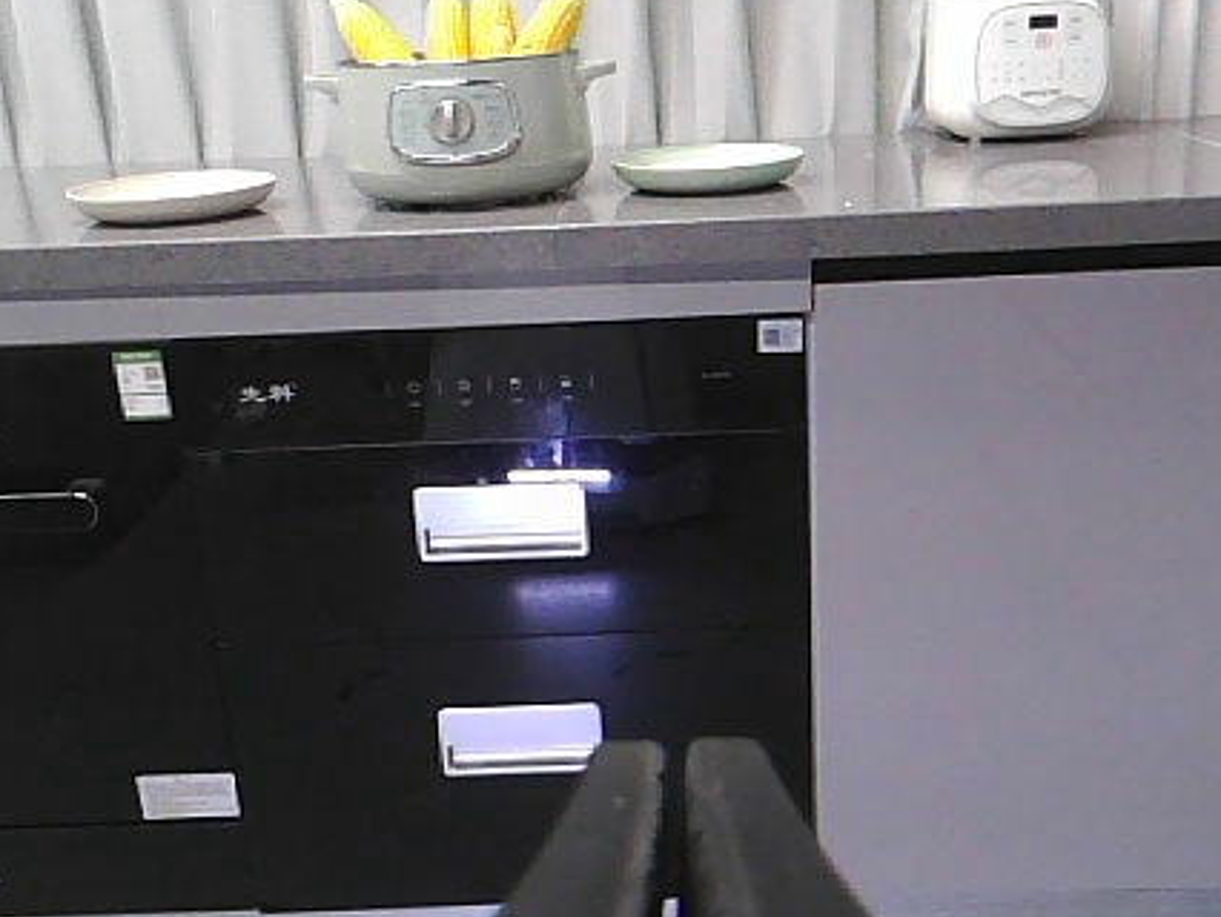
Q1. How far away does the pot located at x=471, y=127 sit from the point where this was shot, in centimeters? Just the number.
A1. 129.9

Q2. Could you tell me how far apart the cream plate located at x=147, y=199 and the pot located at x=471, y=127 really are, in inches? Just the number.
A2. 12.2

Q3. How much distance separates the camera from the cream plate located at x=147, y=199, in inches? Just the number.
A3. 52.1

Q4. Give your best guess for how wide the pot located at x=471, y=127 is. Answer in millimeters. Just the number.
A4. 126

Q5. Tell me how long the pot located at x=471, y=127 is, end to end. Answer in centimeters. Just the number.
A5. 23.8

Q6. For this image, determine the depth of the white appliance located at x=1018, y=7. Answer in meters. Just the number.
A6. 1.576

